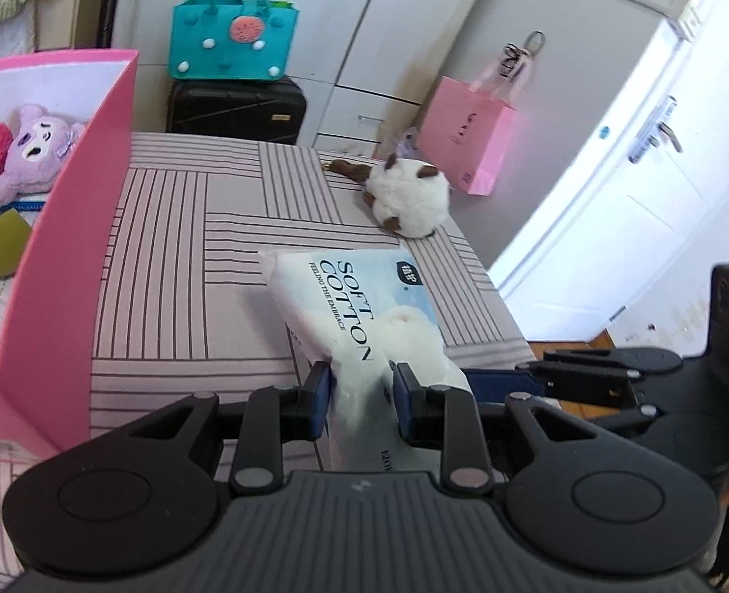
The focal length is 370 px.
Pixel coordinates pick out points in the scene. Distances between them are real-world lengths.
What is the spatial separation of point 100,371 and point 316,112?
44.18 inches

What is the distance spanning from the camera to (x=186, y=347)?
20.3 centimetres

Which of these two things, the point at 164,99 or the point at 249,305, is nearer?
the point at 249,305

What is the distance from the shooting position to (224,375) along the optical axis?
203 mm

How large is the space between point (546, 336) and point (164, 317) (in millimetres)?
1487

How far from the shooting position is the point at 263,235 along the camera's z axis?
287 millimetres

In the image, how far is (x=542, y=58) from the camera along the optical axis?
2.392 ft

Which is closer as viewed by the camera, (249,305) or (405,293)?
(405,293)

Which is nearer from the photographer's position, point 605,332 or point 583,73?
point 583,73

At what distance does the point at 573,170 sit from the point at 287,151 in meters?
0.672

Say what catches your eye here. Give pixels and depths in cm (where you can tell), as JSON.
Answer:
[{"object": "purple plush", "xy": [33, 150]}, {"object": "pink paper bag", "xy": [465, 130], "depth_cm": 90.9}, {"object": "open pink box", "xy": [62, 258], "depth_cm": 11.8}, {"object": "green sponge", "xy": [3, 243]}, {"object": "teal bag", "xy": [235, 36], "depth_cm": 63.2}, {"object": "black suitcase", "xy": [235, 107], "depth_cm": 75.5}]

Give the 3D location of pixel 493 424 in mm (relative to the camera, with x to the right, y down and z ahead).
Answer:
(36, 35, 93)

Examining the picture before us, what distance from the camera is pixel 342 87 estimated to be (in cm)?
104.2

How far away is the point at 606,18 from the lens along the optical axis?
52.4 centimetres

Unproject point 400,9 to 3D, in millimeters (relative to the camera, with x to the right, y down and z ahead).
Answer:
(111, -863, 855)

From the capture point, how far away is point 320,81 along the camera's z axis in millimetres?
999

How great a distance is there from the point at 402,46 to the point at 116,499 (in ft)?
4.119

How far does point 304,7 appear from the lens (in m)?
0.773
